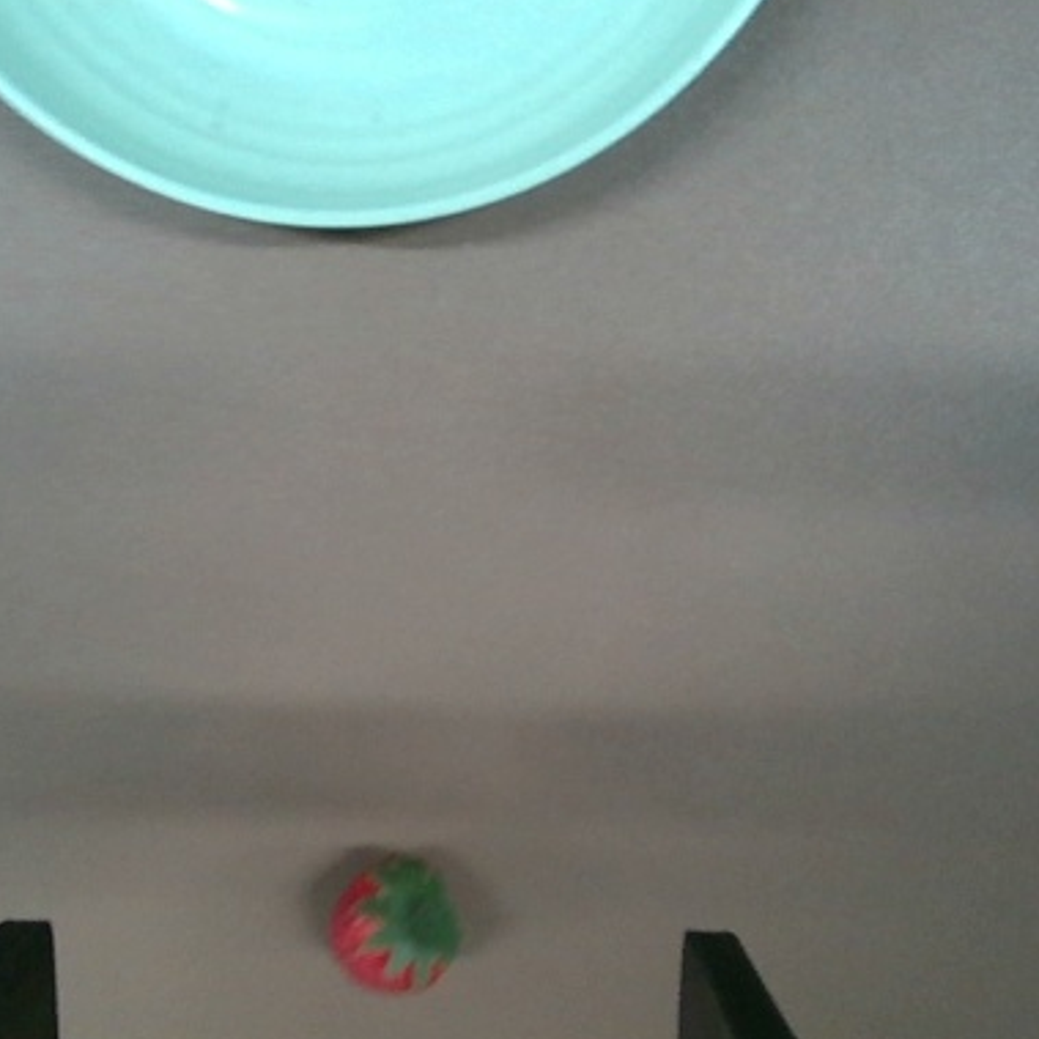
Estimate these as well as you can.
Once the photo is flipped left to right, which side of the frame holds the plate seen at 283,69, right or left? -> right
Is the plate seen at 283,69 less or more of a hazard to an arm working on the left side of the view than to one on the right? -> more
